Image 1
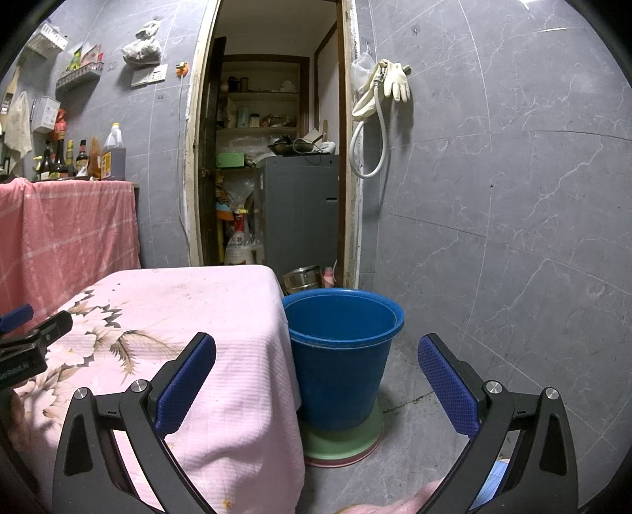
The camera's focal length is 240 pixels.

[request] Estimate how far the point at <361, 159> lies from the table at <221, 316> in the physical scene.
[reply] The distance separating the table at <221, 316> and the point at <361, 159> is roughly 944 mm.
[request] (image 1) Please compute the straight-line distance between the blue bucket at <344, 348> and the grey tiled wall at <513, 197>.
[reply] The distance from the blue bucket at <344, 348> to the grey tiled wall at <513, 197> is 547 mm.
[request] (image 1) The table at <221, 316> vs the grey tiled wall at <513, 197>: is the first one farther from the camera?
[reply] no
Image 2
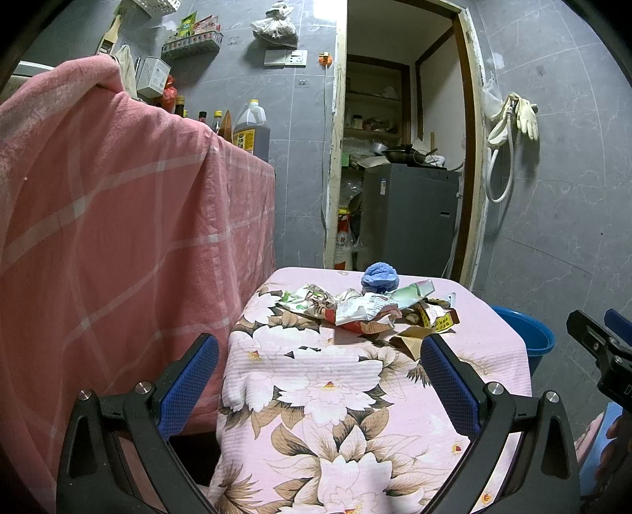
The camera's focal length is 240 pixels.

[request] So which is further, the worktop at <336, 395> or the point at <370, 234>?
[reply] In terms of distance to the camera, between the worktop at <336, 395> and the point at <370, 234> the larger belongs to the point at <370, 234>.
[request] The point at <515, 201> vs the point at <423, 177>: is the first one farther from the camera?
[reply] no
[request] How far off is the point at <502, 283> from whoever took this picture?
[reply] Along the camera's viewing axis, the point at <502, 283> is 922 mm out.
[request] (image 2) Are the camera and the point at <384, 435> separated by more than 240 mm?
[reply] no
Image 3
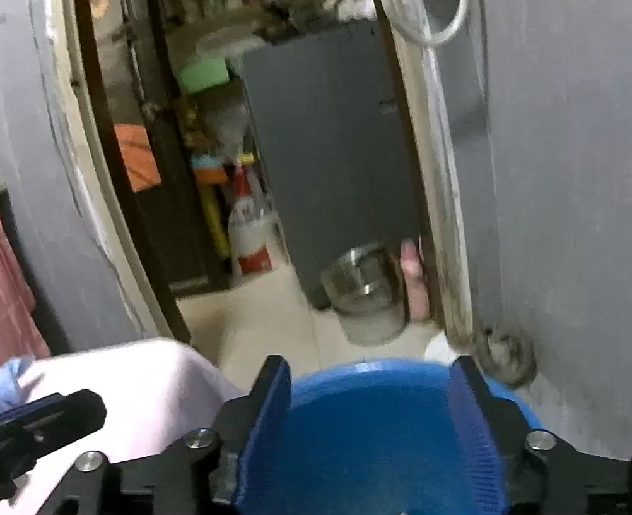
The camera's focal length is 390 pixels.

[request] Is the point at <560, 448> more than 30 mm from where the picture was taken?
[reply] yes
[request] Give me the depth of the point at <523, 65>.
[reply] The distance between the lens and the point at <523, 65> is 532 mm.
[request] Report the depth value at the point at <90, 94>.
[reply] The z-distance from the camera to the point at <90, 94> is 702 mm.
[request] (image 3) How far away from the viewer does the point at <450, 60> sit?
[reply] The camera sees the point at <450, 60> at a depth of 687 mm.
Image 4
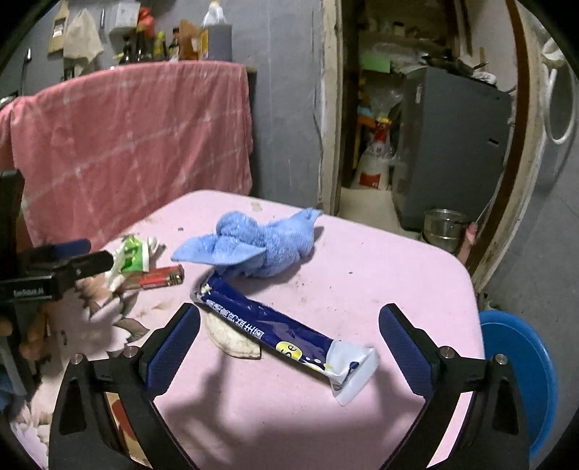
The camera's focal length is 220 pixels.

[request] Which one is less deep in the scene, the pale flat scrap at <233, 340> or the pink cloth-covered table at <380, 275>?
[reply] Weighing the pale flat scrap at <233, 340> against the pink cloth-covered table at <380, 275> for camera distance, the nearer is the pale flat scrap.
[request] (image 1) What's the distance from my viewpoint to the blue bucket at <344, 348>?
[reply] The camera is separated from the blue bucket at <344, 348> by 371 mm.
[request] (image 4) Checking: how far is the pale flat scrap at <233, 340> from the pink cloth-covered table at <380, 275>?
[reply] The pink cloth-covered table at <380, 275> lies at a distance from the pale flat scrap at <233, 340> of about 149 mm.
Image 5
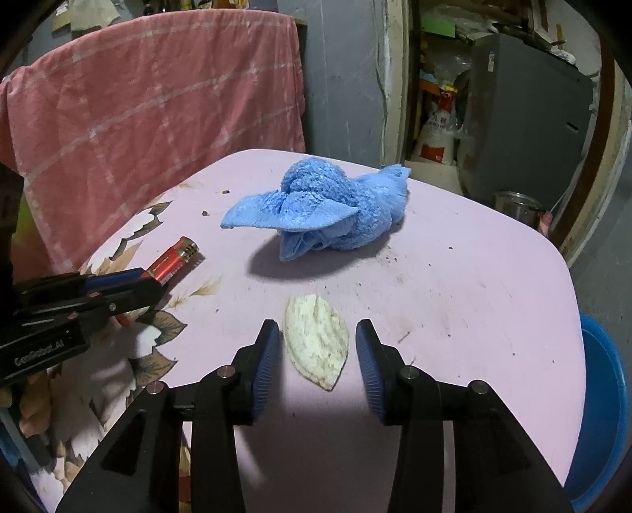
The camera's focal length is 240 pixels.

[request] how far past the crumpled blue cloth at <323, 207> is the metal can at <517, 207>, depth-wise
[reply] Along the optical axis, the metal can at <517, 207> lies beyond the crumpled blue cloth at <323, 207> by 513 mm.
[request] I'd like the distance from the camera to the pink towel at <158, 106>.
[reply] The pink towel at <158, 106> is at a depth of 220 mm.
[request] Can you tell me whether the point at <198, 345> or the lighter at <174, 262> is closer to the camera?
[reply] Between the point at <198, 345> and the lighter at <174, 262>, the one that comes first in depth is the point at <198, 345>.
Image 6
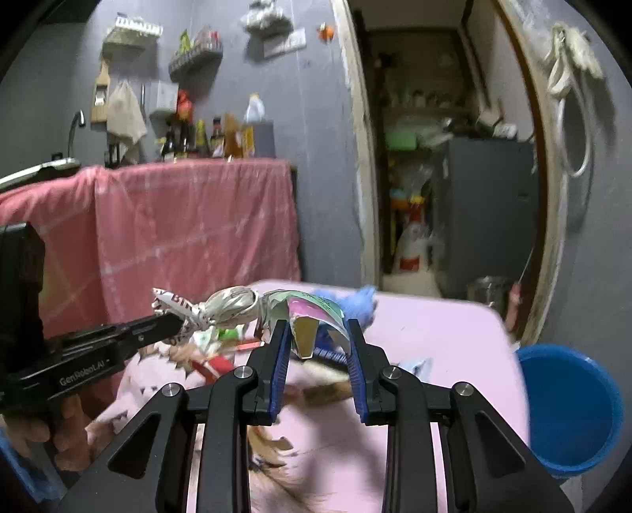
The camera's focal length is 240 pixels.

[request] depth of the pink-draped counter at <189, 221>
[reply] The distance between the lens and the pink-draped counter at <189, 221> is 390 mm.
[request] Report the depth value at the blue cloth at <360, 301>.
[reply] From where the picture was taken, the blue cloth at <360, 301> is about 305 mm away.
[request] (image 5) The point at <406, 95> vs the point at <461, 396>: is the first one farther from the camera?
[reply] yes
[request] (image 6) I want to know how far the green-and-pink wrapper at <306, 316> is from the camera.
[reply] The range from the camera to the green-and-pink wrapper at <306, 316> is 123 mm.
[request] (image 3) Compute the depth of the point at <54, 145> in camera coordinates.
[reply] Relative to the camera, the point at <54, 145> sits at a depth of 672 mm.
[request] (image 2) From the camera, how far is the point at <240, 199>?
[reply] Along the camera's viewing axis, the point at <240, 199> is 407 mm out.
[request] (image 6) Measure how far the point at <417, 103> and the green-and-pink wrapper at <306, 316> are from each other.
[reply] The real-world distance between the point at <417, 103> and the green-and-pink wrapper at <306, 316> is approximately 2133 mm.
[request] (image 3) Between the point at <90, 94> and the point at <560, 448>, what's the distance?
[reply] The point at <560, 448> lies at a distance from the point at <90, 94> of about 939 mm.
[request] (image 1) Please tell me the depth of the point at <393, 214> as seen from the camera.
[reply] As far as I can tell, the point at <393, 214> is 996 mm from the camera.
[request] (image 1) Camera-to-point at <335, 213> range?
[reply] The point at <335, 213> sits 1478 mm from the camera.
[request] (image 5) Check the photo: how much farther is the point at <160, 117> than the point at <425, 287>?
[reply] Measured from the camera, the point at <160, 117> sits behind the point at <425, 287> by 88 mm.
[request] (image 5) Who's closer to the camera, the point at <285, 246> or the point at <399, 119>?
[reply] Of the point at <285, 246> and the point at <399, 119>, the camera is closer to the point at <285, 246>.
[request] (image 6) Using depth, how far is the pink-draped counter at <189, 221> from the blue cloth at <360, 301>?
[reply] Between the pink-draped counter at <189, 221> and the blue cloth at <360, 301>, the distance is 320 mm.
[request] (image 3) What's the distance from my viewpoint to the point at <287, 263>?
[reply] The estimated depth of the point at <287, 263> from the camera is 1776 mm.
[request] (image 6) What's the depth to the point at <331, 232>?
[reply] From the lens, the point at <331, 232> is about 831 mm away.
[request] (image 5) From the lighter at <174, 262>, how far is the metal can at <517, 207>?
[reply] As the crow flies, the lighter at <174, 262> to the metal can at <517, 207> is 998 mm.
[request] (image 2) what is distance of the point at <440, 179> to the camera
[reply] The camera is separated from the point at <440, 179> by 1277 mm.
